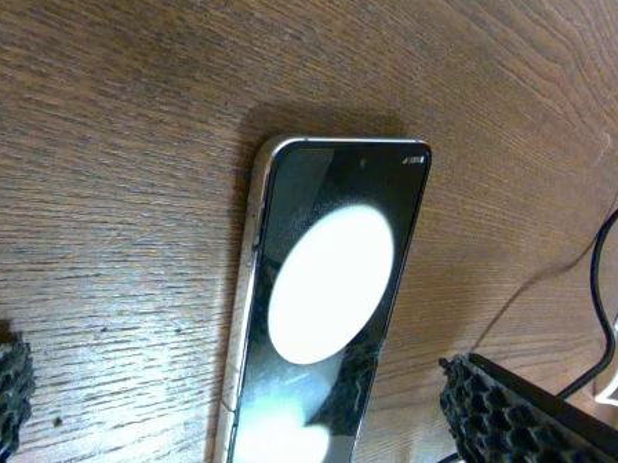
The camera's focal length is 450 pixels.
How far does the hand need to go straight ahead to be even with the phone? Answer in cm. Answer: 4.8 centimetres
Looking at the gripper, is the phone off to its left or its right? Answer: right
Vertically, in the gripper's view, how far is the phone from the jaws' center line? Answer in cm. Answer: up 2.2 centimetres
